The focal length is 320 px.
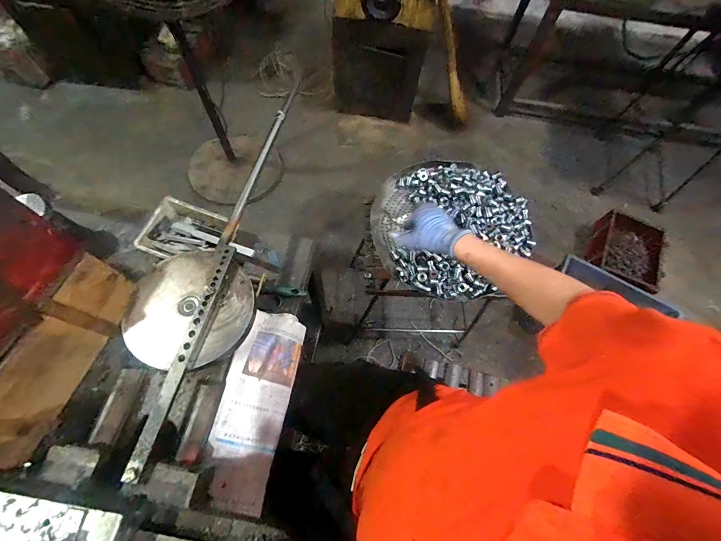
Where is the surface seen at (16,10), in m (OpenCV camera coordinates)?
(-1.737, -1.317, 1.613)

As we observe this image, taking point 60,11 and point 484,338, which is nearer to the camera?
point 484,338

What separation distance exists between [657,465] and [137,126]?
103.65 inches

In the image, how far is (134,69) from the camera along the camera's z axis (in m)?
1.890

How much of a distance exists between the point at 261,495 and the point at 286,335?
0.880 ft

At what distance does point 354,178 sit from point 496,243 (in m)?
1.639

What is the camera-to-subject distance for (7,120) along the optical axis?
173.2cm

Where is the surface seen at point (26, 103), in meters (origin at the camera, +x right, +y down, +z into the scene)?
(-1.850, -0.922, 1.765)

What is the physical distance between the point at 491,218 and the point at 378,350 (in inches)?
31.27

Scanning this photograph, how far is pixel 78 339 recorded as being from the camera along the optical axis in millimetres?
556

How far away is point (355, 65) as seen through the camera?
178.1 centimetres

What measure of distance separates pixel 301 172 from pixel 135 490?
2.140 metres

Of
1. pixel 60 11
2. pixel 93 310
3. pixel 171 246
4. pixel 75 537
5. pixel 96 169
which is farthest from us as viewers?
pixel 96 169

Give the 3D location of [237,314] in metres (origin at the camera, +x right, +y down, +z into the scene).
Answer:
(-0.191, 0.069, 0.495)

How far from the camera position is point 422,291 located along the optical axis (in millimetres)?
717

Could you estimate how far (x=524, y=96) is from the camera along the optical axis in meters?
1.956

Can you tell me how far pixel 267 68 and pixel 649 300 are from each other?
234.0cm

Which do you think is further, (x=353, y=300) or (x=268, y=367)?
(x=353, y=300)

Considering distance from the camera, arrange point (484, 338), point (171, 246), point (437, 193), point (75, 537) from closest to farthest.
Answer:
point (75, 537) < point (171, 246) < point (437, 193) < point (484, 338)

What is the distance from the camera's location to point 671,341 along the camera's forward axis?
0.194 meters

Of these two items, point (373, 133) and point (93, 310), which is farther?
point (373, 133)

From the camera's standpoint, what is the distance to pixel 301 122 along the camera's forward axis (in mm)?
2083

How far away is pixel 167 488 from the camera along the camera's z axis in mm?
405
